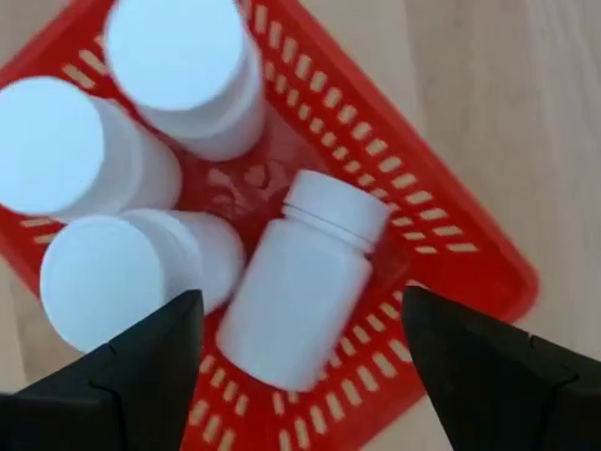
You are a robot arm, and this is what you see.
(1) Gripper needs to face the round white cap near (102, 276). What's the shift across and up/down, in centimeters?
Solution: 4.8 centimetres to the left, then 1.3 centimetres up
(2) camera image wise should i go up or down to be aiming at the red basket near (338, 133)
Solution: up
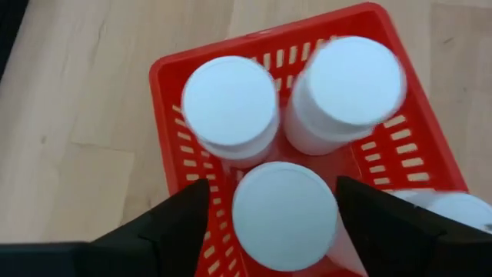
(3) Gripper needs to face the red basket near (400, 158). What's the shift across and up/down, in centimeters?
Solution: 6.2 centimetres to the right, then 0.8 centimetres up
